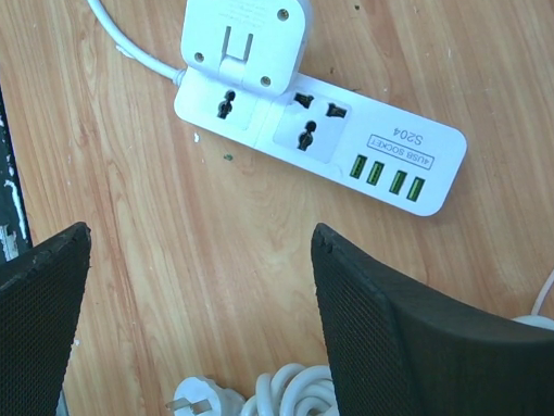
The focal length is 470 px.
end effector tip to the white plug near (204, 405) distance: 170 millimeters.
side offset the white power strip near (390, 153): Right: 96 millimeters.
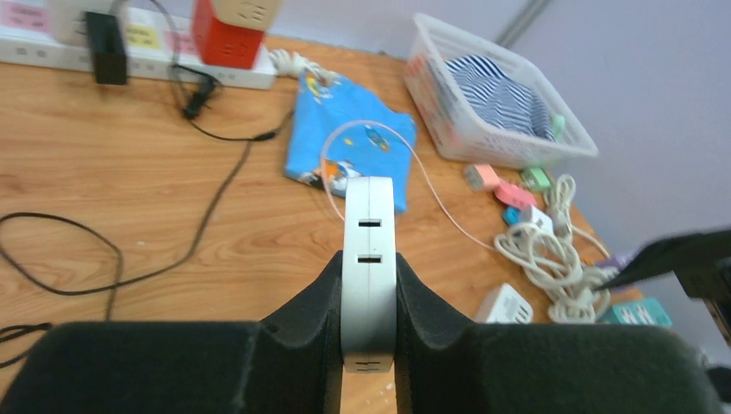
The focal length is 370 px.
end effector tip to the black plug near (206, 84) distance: 348 millimeters.
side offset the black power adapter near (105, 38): Left: 225 millimeters.
